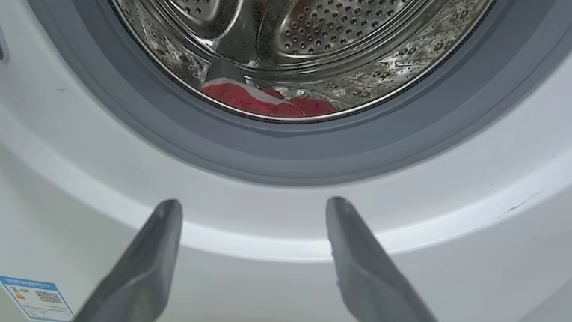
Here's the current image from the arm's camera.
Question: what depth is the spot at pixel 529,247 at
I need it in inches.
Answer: 13

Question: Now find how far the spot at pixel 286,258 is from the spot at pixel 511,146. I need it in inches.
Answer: 8

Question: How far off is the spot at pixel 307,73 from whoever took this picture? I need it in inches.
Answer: 25

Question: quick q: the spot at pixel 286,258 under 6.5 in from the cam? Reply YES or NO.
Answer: NO

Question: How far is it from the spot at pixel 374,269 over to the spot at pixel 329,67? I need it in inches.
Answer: 23

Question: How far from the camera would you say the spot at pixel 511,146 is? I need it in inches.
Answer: 11

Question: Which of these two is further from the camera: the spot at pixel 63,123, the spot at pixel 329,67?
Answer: spot at pixel 329,67

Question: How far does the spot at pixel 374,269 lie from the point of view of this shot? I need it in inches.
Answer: 3

